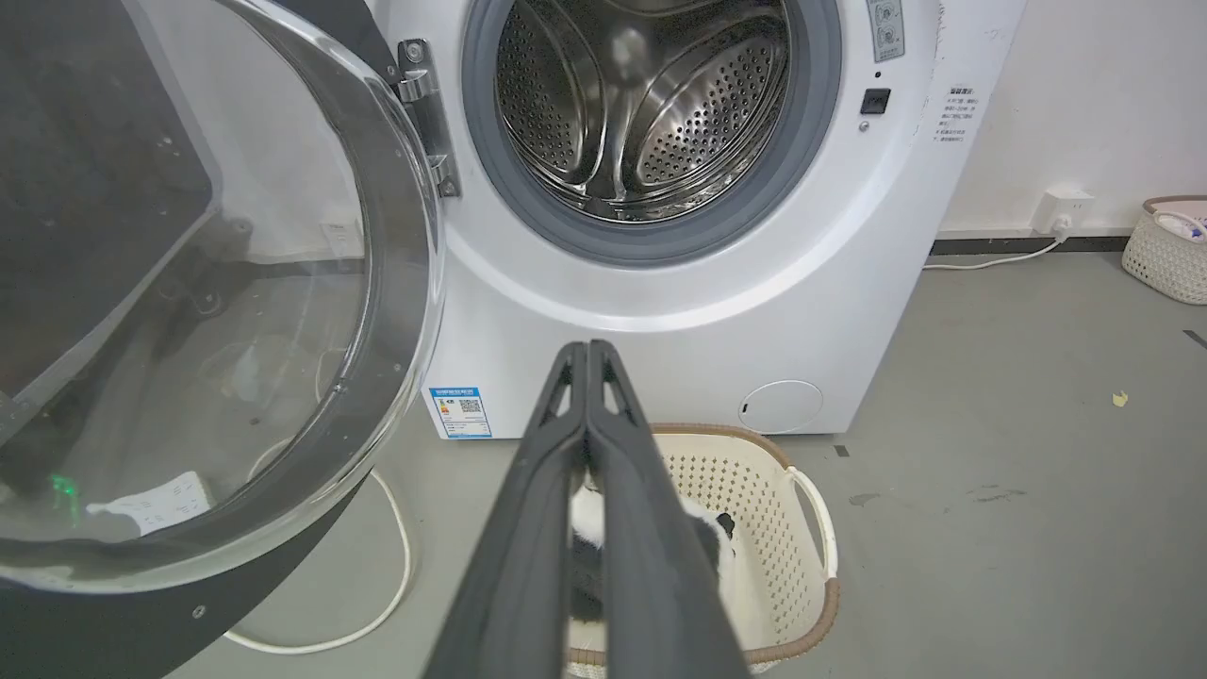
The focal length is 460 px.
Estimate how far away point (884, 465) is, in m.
0.656
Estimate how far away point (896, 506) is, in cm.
60.6
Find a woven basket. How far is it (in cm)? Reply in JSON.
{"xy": [731, 470], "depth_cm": 54.9}
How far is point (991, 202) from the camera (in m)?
0.990
